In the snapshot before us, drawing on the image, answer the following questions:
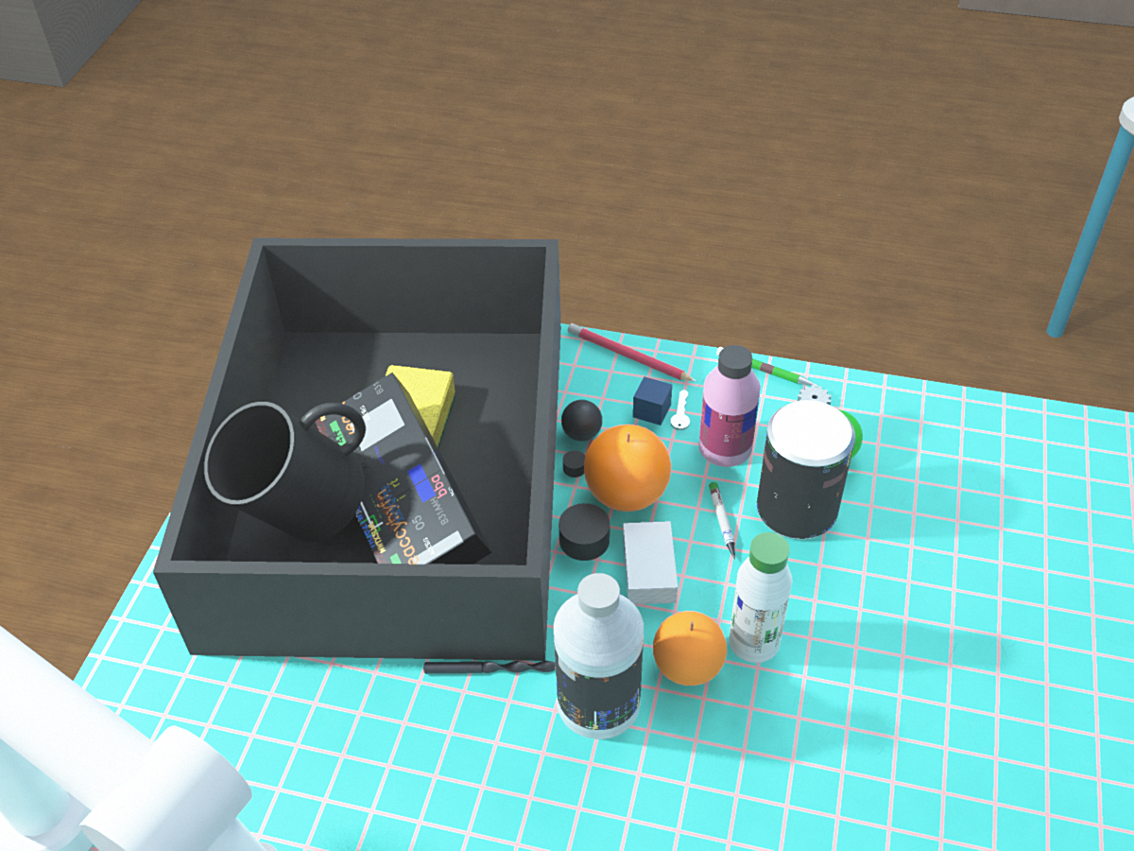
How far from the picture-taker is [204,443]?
106.4 centimetres

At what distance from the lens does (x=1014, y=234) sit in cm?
241.8

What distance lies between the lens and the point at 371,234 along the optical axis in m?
2.453

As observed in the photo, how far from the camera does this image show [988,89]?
2743 mm

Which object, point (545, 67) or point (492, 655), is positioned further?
point (545, 67)

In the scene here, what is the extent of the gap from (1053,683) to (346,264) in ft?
2.460

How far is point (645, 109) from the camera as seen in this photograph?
2.717 metres

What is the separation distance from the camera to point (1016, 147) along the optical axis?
2.602m

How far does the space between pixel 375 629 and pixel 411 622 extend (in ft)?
0.106

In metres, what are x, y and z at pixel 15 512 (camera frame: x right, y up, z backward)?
(-0.876, -0.139, -2.009)

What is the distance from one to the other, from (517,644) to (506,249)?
40.0 cm

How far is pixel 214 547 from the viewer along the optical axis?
1.092 metres

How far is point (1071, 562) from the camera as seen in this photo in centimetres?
111.2

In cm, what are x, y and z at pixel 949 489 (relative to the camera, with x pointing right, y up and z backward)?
(35.3, -5.9, -116.9)

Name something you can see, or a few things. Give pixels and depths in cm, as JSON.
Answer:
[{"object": "ball", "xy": [581, 420], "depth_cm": 118.8}, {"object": "cap", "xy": [584, 531], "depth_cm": 111.3}]

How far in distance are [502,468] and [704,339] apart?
110.9cm

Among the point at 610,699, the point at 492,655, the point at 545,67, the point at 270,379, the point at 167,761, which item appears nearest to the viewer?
the point at 167,761

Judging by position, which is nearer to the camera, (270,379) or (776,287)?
(270,379)
